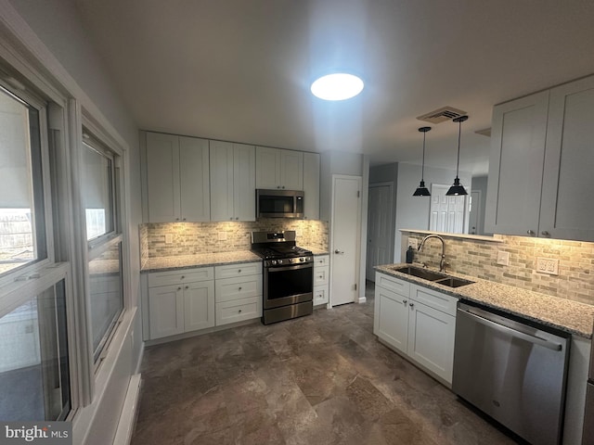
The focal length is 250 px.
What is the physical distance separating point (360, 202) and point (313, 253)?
1.16 metres

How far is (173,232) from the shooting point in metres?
3.38

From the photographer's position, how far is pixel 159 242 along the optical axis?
3.32 m

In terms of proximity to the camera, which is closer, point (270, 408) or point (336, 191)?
point (270, 408)

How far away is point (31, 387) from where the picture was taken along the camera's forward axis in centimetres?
88

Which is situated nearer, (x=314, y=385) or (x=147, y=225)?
(x=314, y=385)

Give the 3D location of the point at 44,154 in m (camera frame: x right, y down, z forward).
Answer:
(-0.96, -0.26, 0.95)

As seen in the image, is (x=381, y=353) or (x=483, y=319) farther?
(x=381, y=353)

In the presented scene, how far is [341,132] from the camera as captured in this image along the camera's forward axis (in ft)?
9.48

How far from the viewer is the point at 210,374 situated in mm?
2410

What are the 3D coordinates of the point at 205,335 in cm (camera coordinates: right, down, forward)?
(-114, 140, 314)

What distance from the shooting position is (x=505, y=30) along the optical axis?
47.7 inches

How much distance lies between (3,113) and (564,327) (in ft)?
9.09

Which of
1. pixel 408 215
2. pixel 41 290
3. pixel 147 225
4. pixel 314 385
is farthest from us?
pixel 408 215

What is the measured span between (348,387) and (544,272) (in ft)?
6.16

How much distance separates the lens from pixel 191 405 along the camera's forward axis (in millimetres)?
2039

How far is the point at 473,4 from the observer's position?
1.07 m

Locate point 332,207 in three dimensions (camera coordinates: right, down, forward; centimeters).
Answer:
(55, -24, 388)

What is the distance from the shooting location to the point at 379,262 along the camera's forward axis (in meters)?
5.19

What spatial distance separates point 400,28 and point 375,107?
96 cm

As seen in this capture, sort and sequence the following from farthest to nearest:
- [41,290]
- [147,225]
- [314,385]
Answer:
[147,225] > [314,385] > [41,290]

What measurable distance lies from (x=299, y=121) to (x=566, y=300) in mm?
2659

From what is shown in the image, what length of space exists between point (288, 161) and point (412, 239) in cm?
203
